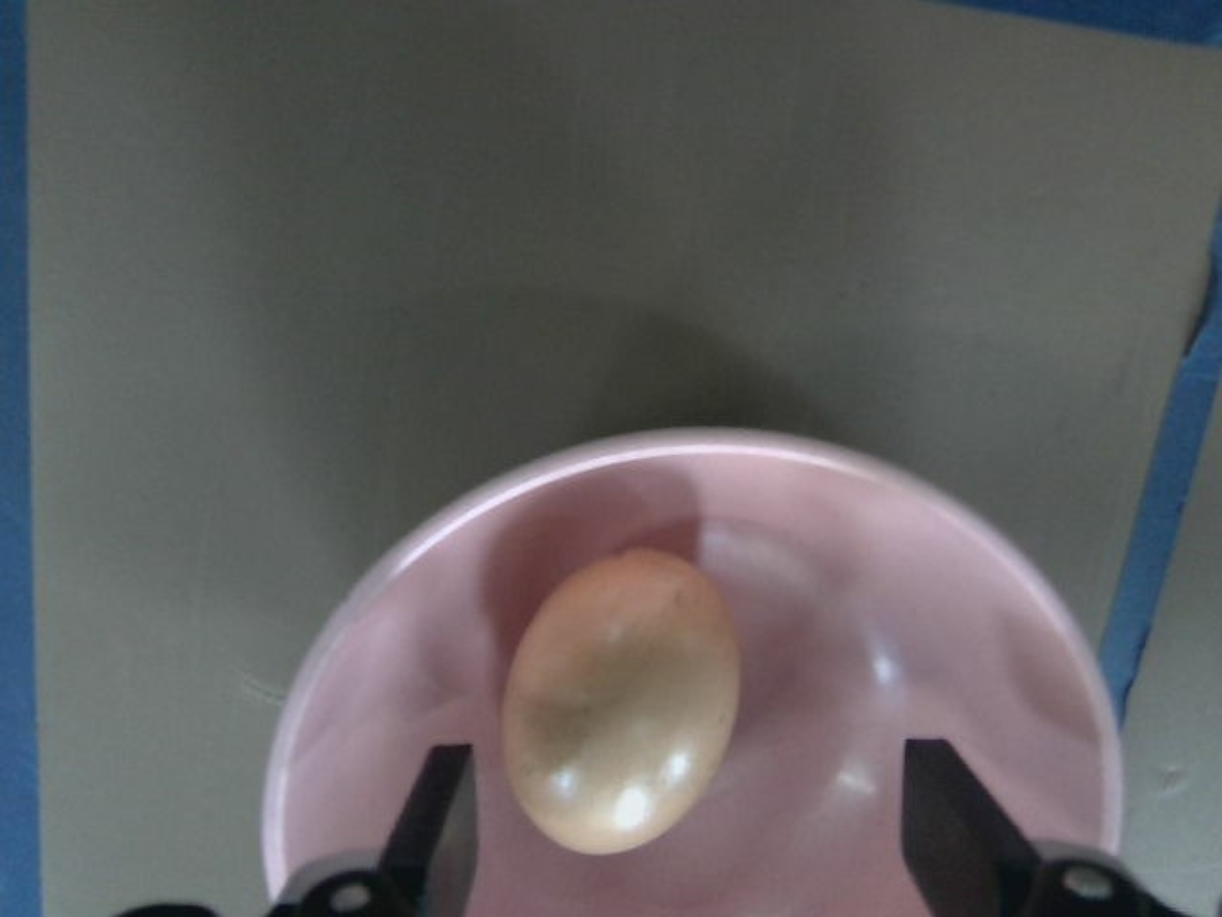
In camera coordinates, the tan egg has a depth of 0.154 m.
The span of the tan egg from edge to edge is 0.044 m.
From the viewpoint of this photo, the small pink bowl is 0.160 m away.
